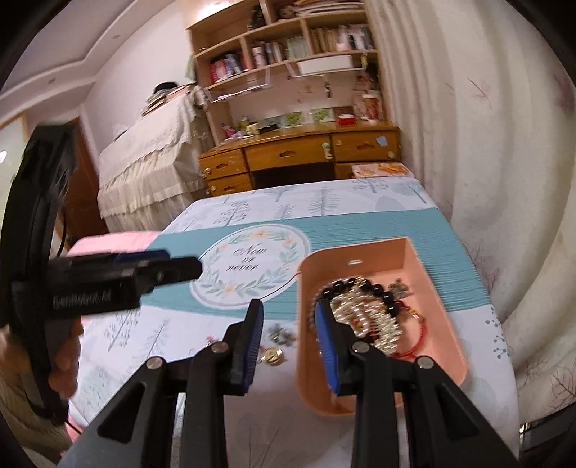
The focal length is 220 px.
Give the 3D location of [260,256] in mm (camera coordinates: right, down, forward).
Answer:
(-45, 13, 342)

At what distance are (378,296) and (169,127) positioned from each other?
162.4 cm

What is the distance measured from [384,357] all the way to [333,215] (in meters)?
0.347

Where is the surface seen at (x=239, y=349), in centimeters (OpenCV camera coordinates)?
(-1.9, 4.0, 7.8)

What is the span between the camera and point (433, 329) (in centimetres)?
16.4

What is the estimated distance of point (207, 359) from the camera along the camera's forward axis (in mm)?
70

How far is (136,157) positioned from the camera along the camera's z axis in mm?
1358

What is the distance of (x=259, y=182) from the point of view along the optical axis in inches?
50.02

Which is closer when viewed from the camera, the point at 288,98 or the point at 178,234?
the point at 178,234

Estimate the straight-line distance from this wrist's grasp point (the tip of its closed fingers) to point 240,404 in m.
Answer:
0.121

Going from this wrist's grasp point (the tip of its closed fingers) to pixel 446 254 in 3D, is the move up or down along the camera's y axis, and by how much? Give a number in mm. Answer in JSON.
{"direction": "up", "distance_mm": 27}

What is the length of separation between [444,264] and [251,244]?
30.6 centimetres

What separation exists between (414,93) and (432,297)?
0.866 metres

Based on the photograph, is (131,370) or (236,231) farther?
(236,231)

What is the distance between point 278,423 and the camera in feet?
0.467

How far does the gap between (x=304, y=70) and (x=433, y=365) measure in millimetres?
1377

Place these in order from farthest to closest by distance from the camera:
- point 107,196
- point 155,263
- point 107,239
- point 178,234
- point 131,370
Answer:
point 107,196
point 107,239
point 178,234
point 131,370
point 155,263

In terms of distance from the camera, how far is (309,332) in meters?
0.199

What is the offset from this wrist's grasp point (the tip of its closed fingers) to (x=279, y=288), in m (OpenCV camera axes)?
(-0.013, 0.015, 0.147)

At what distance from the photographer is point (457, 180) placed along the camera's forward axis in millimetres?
340

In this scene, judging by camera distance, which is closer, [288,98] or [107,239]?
[107,239]

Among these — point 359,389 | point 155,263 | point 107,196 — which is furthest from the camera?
point 107,196

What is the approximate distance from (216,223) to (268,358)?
0.363 meters

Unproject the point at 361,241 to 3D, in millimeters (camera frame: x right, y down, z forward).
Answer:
(109, -10, 318)

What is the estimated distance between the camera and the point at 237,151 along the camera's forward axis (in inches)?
45.25

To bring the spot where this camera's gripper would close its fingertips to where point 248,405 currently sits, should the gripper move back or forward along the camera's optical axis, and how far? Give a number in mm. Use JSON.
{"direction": "forward", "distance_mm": 32}

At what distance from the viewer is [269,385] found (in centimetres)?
17.5
